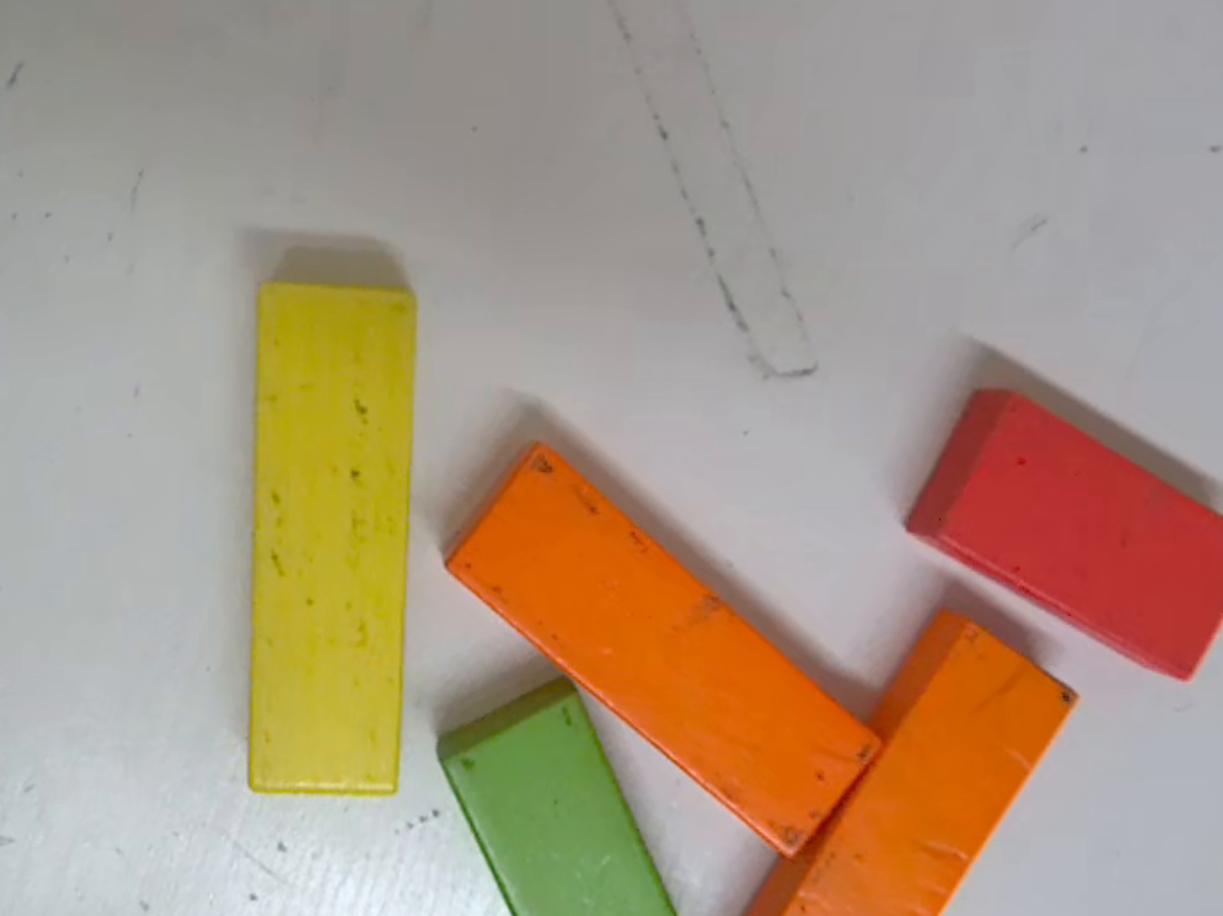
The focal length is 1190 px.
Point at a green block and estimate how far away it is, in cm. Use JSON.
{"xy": [528, 776], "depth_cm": 22.9}
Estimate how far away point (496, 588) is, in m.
0.223
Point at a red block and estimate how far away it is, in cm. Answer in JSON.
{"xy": [1037, 501], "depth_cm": 22.5}
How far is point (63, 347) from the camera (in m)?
0.224
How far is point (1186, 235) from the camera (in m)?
0.232
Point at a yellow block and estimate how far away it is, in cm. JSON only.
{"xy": [339, 339], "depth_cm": 21.4}
